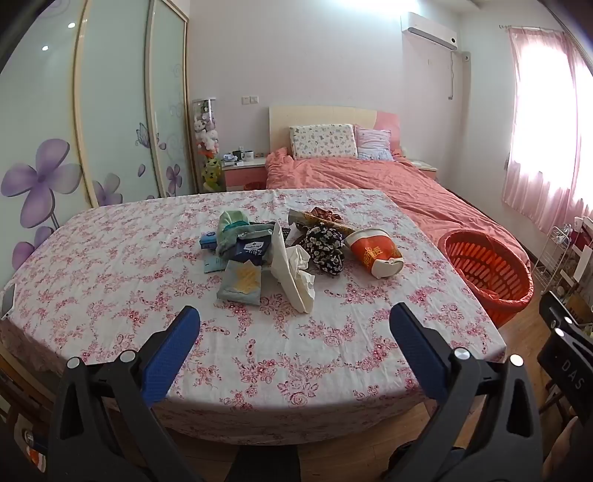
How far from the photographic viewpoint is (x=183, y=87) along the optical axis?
179.2 centimetres

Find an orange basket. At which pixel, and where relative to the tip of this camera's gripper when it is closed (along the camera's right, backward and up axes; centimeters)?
(486, 272), offset (54.2, -34.6, -5.0)

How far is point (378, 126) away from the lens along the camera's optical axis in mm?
2234

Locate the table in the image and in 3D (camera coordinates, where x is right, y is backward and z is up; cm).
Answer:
[111, 259], at (-39.2, -37.3, -3.6)

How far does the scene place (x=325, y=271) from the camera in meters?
0.343

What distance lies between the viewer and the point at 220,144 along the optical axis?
7.407 feet

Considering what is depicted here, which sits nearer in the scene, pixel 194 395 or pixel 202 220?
pixel 194 395

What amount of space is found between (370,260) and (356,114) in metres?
2.391

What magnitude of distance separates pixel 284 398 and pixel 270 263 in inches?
7.29

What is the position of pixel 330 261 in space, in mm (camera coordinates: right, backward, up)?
(53, -337, -28)

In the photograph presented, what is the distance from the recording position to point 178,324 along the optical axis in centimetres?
8.5

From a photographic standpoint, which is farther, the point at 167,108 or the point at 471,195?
the point at 471,195

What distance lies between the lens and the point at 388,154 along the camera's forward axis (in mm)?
2198

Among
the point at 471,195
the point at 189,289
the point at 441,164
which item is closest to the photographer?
the point at 189,289

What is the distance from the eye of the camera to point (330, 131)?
2.112 metres

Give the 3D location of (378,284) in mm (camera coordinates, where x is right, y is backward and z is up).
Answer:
(128, -330, -64)

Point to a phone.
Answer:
(7, 299)

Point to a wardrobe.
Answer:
(111, 111)

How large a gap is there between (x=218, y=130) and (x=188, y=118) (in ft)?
1.228

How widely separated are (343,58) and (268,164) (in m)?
1.527

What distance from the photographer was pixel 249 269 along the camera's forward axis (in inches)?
12.28

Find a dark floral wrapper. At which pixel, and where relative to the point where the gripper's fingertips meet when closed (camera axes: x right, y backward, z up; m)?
(324,248), offset (0.044, -0.204, 0.026)

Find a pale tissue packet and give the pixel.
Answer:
[241, 282]
